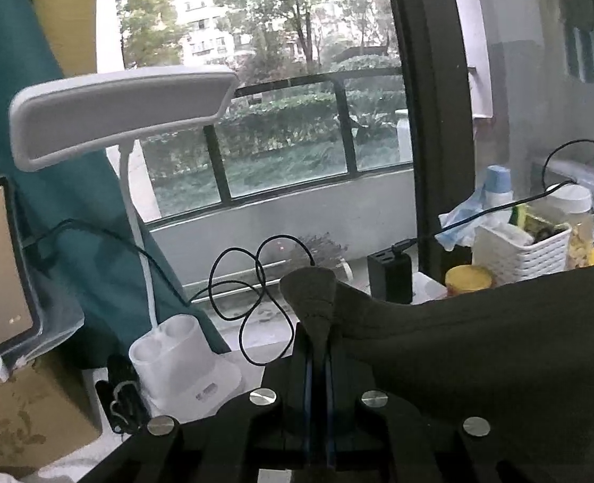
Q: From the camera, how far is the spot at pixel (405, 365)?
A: About 0.11 meters
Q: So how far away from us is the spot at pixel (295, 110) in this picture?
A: About 1.75 meters
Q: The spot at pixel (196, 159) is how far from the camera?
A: About 1.73 meters
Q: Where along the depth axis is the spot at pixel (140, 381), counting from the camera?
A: About 0.33 meters
